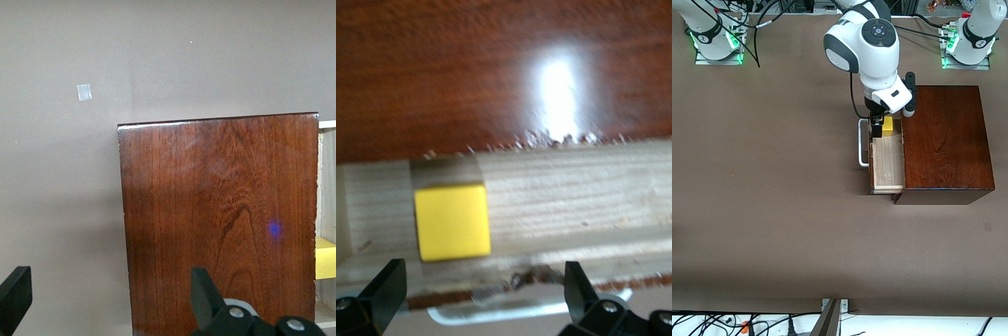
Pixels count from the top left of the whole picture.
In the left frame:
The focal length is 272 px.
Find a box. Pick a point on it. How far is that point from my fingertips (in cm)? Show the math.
Where the fingertips would meet: at (111, 273), depth ≈ 16.4 cm
Box: at (217, 224), depth ≈ 35.2 cm
Ahead = object depth - fingertip depth = 35.2 - 16.4 = 18.8 cm
Right of the fingertips ≈ 12.6 cm
Down from the fingertips ≈ 0.7 cm
Distance = √(ahead² + right² + down²) = √(18.8² + 12.6² + 0.7²) = 22.6 cm
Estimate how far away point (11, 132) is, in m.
0.533
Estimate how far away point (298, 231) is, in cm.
35.8
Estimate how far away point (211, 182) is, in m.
0.346
